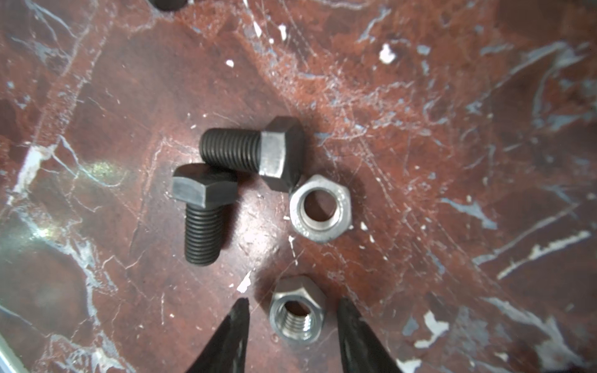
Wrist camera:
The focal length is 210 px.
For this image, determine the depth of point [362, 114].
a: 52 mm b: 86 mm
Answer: b
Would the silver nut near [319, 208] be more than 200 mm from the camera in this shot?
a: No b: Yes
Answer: a
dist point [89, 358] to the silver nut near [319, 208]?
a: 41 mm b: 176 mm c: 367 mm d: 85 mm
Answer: b
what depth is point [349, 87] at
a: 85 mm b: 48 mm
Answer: a
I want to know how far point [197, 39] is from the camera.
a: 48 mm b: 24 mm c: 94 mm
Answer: c
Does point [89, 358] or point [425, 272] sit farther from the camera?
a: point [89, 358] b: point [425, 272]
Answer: a
